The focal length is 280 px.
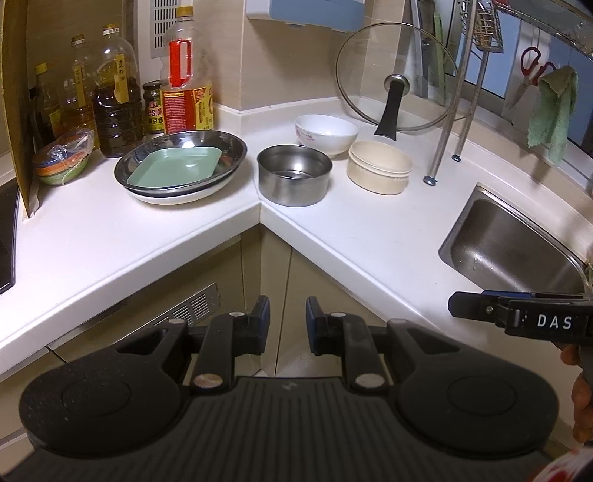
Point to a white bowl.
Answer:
(326,132)

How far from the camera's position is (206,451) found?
0.121 ft

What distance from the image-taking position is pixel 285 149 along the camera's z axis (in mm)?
445

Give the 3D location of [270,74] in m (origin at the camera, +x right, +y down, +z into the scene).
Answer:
(-0.040, -0.355, 0.544)

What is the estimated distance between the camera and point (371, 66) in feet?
2.430

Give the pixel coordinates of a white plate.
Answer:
(178, 198)

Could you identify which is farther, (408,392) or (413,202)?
(413,202)

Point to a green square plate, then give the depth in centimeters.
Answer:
[174,170], 42.9 centimeters

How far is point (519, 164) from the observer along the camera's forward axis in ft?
1.769

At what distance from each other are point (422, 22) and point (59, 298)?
1.022m

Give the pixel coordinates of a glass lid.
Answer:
(396, 78)

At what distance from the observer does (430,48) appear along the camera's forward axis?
0.606 m

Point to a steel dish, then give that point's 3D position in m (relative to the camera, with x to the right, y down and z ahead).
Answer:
(237, 146), at (-0.084, -0.143, 0.436)

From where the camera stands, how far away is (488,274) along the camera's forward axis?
22.95 inches

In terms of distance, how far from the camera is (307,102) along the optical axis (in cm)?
66.6

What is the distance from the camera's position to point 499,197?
0.542 metres

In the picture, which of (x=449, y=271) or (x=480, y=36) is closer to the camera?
(x=449, y=271)

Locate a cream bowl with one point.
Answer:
(380, 167)

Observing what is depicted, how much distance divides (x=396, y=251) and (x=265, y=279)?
0.957 ft

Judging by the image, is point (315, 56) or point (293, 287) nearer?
point (293, 287)

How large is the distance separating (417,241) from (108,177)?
54.9 cm

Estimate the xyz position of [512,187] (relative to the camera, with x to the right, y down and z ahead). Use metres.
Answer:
(0.623, -0.127, 0.568)

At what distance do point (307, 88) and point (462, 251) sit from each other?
0.597 meters
